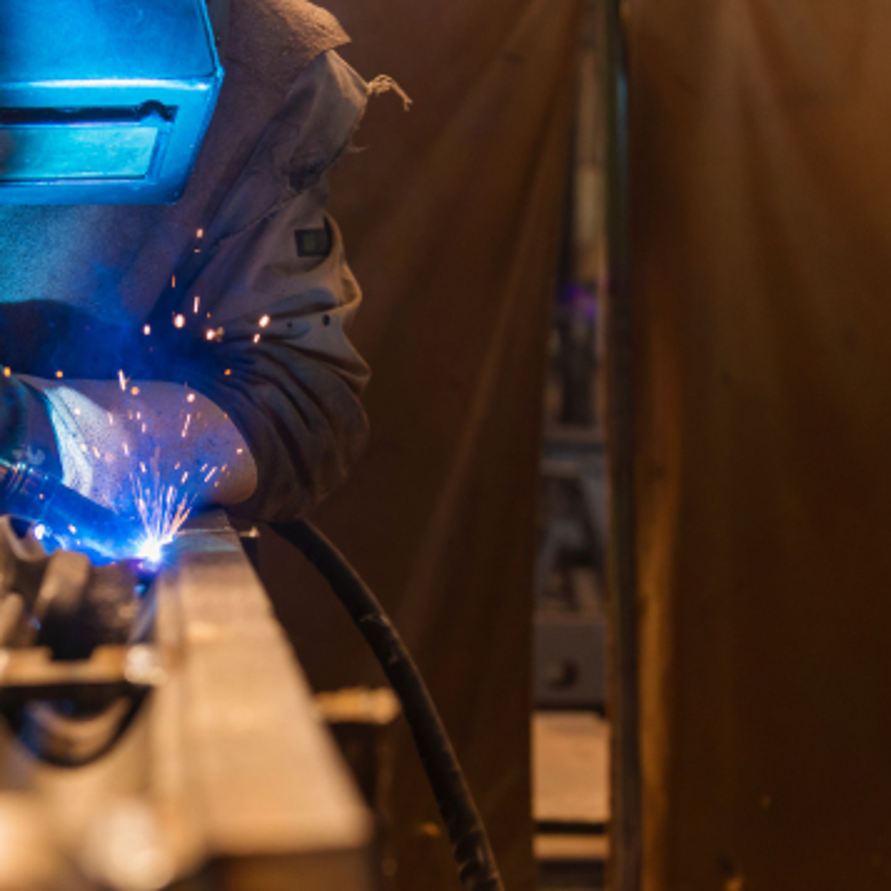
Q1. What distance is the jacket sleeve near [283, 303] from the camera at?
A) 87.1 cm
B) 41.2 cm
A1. A

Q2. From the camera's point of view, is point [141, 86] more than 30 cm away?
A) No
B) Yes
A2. B

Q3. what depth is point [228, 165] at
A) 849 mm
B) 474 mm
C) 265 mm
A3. A

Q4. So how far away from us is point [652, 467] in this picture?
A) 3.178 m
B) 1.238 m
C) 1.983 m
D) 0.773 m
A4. B

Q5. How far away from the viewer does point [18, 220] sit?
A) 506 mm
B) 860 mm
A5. B

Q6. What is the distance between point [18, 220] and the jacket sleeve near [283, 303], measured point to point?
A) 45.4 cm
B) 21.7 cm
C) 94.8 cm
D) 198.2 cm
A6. B

